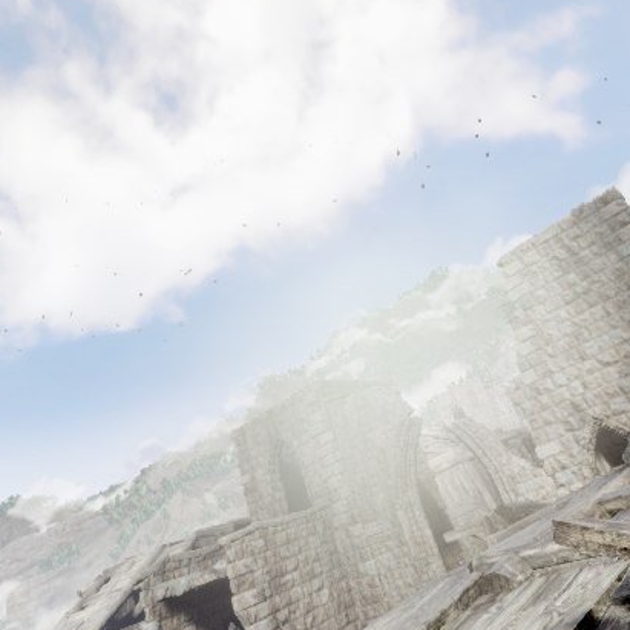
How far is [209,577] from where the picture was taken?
16.9m

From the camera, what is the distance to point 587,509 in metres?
5.54

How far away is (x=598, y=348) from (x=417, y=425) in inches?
272

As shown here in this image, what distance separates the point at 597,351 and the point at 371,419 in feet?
27.8

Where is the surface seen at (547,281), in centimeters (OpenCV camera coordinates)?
(752, -114, 1556)

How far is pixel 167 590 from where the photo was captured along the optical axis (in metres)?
17.4

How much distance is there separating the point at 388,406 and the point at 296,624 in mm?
7410

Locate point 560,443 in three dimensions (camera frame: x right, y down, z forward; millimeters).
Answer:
(7357, 3743, 15085)

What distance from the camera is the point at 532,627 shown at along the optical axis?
294cm

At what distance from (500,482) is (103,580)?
25.2 metres

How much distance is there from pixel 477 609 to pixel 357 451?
1634 cm

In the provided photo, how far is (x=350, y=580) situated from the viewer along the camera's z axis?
63.0 feet

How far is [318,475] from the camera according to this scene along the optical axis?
20.6 meters

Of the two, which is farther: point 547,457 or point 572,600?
point 547,457

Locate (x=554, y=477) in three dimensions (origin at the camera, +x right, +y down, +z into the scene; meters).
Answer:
(7.14, 4.72, 15.15)

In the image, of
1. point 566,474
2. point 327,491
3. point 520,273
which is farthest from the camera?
point 327,491

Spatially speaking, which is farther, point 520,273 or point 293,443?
point 293,443

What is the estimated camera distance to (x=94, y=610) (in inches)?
1064

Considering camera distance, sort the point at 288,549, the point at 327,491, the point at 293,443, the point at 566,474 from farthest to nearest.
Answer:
1. the point at 293,443
2. the point at 327,491
3. the point at 288,549
4. the point at 566,474

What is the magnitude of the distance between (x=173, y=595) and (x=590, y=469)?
13.4 metres

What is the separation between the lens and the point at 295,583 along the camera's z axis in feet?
57.8

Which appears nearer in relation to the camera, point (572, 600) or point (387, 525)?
point (572, 600)

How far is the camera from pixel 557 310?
50.3 feet
